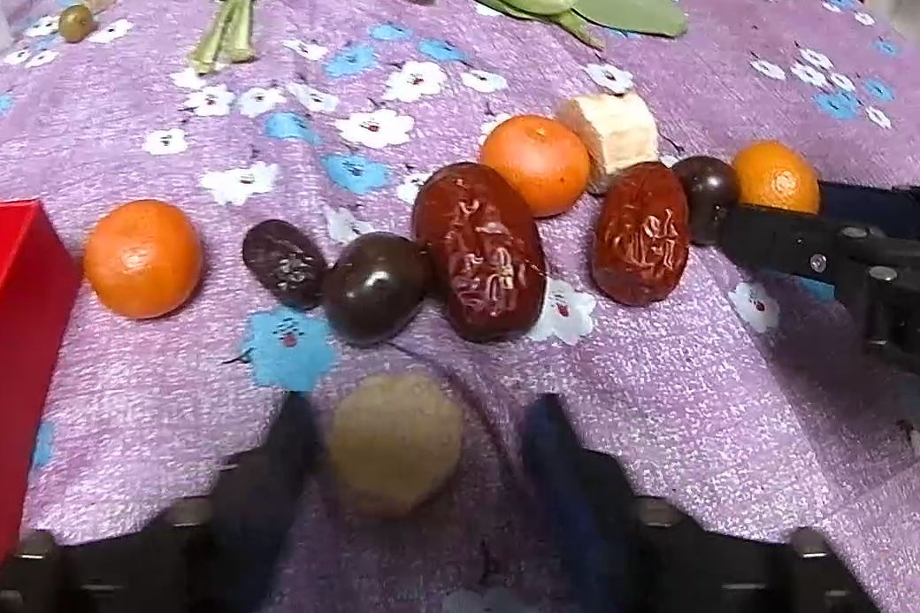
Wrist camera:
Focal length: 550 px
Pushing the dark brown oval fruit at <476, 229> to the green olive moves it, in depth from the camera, farther
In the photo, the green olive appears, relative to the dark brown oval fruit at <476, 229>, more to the left.
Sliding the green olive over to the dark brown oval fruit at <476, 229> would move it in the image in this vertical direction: down.
